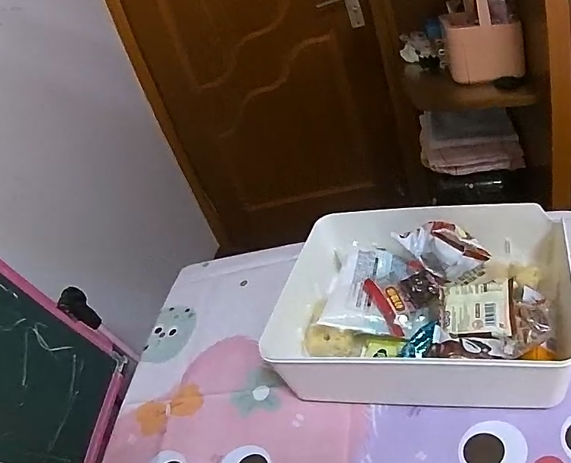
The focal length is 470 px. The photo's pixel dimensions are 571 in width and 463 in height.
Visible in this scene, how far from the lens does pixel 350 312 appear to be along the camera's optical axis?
1.648ft

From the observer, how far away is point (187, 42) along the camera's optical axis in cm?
156.1

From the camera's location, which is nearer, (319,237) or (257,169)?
(319,237)

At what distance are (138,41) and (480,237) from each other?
149.7 centimetres

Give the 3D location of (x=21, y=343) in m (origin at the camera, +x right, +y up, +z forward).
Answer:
(-0.502, -0.163, 0.750)

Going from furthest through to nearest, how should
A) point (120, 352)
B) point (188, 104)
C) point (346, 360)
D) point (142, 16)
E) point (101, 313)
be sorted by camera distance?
point (188, 104), point (142, 16), point (101, 313), point (120, 352), point (346, 360)

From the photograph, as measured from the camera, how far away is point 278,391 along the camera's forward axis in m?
0.521

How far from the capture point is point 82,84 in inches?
53.39

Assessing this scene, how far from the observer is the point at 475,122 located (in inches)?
51.21

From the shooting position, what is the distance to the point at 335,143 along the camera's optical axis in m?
1.699

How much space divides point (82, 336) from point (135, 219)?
0.745 meters

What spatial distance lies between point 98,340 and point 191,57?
43.40 inches

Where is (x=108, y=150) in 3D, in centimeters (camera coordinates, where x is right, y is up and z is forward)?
(-59.3, 29.6, 146.3)

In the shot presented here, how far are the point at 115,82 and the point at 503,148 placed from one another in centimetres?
127.8

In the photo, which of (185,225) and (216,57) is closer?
(216,57)

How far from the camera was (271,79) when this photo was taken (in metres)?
1.599

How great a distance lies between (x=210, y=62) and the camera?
1595 millimetres

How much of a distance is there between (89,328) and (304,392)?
585 millimetres

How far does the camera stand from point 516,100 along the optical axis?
35.59 inches

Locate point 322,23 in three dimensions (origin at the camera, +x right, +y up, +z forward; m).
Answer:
(0.081, 0.703, 1.447)

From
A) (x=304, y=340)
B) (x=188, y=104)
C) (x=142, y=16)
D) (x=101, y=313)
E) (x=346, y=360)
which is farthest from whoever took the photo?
(x=188, y=104)

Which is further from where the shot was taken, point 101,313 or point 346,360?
point 101,313

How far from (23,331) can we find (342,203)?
1318mm
